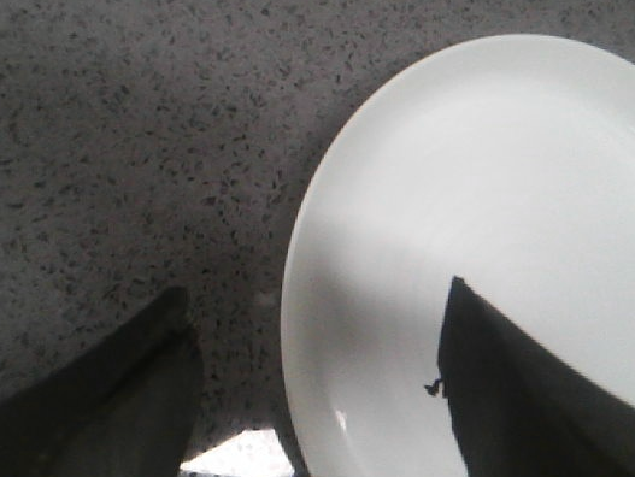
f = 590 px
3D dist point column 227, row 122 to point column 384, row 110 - 50 mm.
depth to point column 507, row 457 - 90 mm.
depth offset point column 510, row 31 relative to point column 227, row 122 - 35 mm.
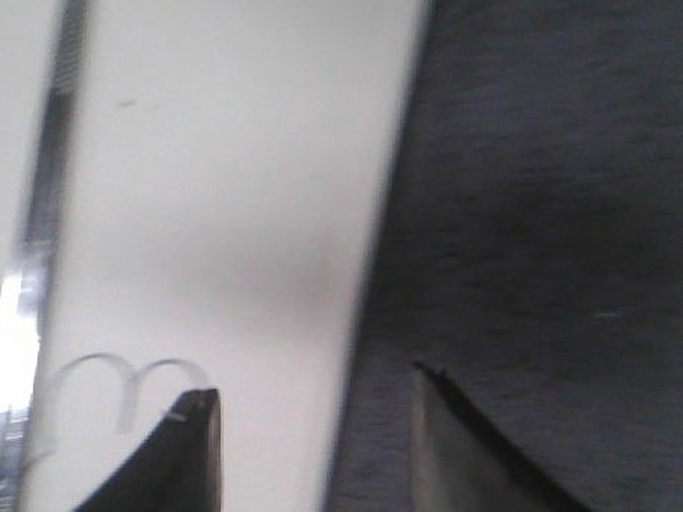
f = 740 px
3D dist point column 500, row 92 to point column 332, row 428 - 113 mm.
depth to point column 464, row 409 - 105 mm.
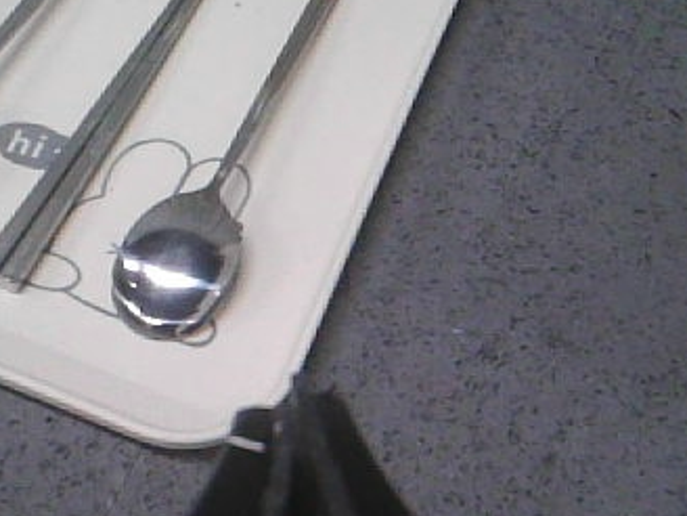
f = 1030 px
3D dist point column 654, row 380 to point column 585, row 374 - 21 mm.
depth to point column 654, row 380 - 327 mm.
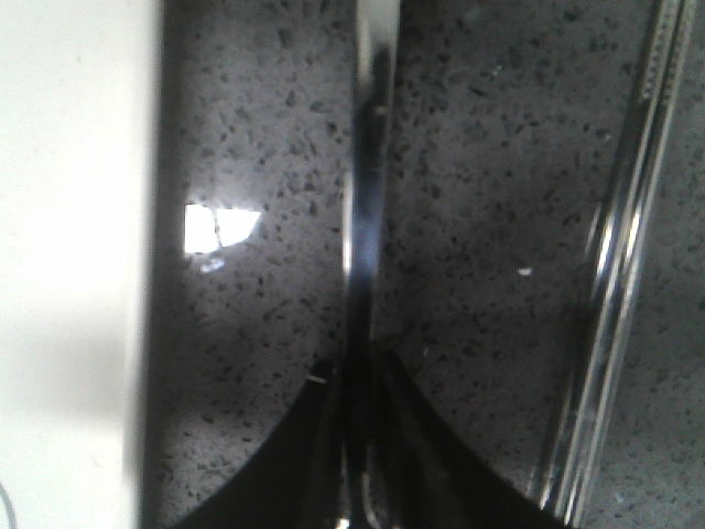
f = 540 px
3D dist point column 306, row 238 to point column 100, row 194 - 42 mm.
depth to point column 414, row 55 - 109 mm.
